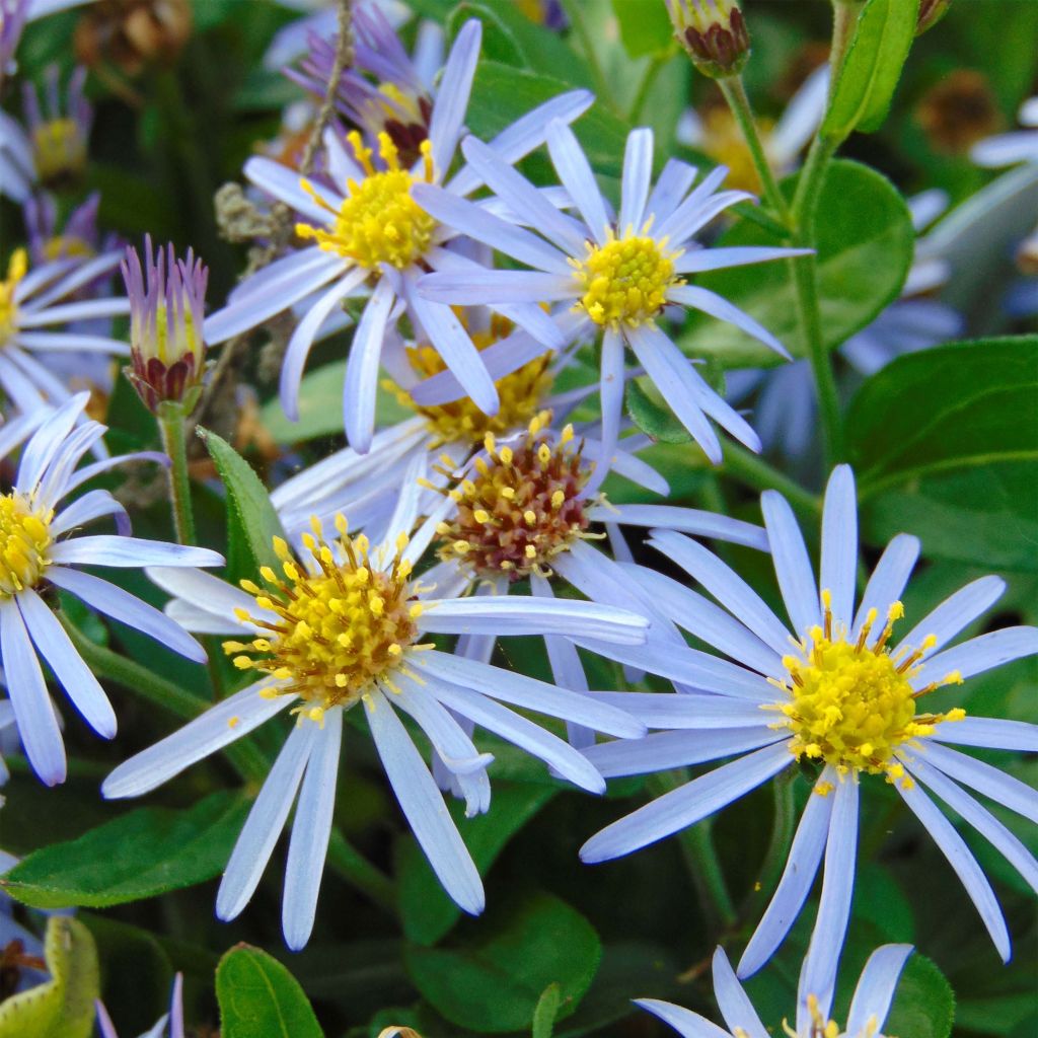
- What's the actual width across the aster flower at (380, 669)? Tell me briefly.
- Probably around 1.0 inches.
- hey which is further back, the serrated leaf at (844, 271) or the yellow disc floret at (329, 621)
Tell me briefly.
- The farther one is the serrated leaf.
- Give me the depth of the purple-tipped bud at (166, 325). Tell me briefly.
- The camera is 4.1 inches from the purple-tipped bud at (166, 325).
